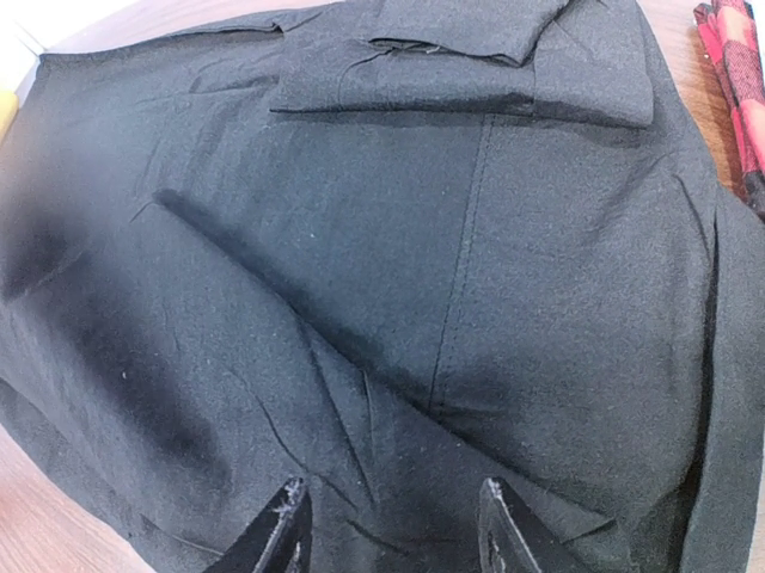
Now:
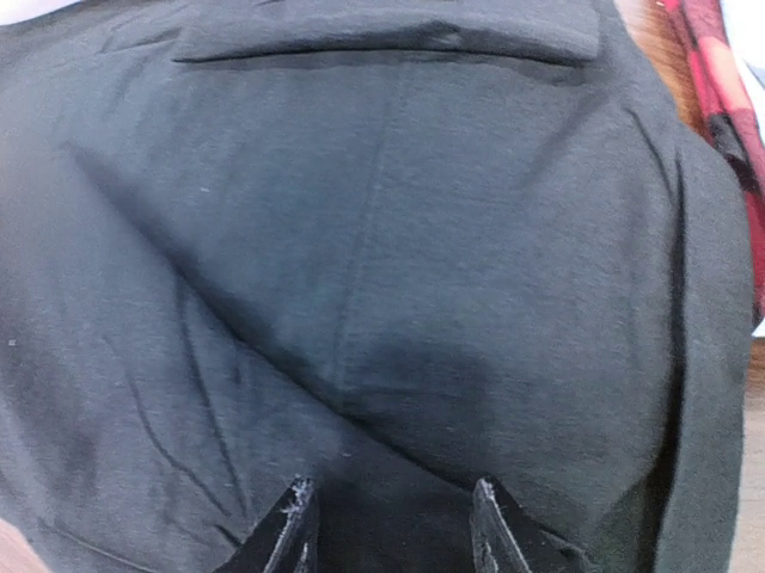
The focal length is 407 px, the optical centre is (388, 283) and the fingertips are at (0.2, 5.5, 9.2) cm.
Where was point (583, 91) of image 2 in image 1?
[638, 155]
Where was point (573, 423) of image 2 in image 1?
[620, 440]
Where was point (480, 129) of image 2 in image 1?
[551, 190]
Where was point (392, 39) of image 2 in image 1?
[475, 106]
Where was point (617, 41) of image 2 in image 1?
[667, 103]
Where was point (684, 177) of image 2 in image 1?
[719, 237]
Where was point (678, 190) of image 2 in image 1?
[714, 248]
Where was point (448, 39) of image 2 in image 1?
[524, 107]
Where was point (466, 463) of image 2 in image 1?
[536, 470]
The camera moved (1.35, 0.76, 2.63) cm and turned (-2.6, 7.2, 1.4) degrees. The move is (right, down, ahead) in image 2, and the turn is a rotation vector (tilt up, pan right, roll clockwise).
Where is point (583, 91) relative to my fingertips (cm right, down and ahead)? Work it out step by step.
In image 1: (638, 155)
Lens distortion: too large to triangulate
Depth ≈ 12.7 cm
Right of the camera ≈ 7.2 cm
Down from the camera ≈ -7.2 cm
Offset = (right, down, depth) - fingertips = (7.2, -7.2, 12.7) - (0.2, 5.5, 9.2) = (7.0, -12.7, 3.5) cm
Between the fingers? no
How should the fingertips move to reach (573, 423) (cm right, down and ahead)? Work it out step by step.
In image 1: (620, 440)
Lens distortion: too large to triangulate
Depth ≈ 9.6 cm
Right of the camera ≈ 4.9 cm
Down from the camera ≈ 3.7 cm
Offset = (right, down, depth) - fingertips = (4.9, 3.7, 9.6) - (0.2, 5.5, 9.2) = (4.7, -1.8, 0.4) cm
Between the fingers? maybe
